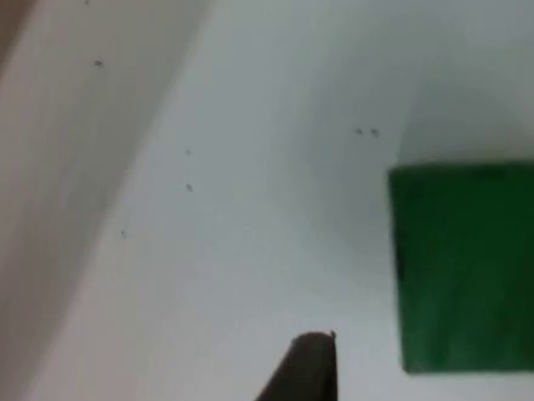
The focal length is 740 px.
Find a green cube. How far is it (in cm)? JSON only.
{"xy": [500, 266], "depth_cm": 17.3}
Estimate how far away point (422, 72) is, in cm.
22.3
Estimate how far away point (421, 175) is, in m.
0.175
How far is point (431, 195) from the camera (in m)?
0.175
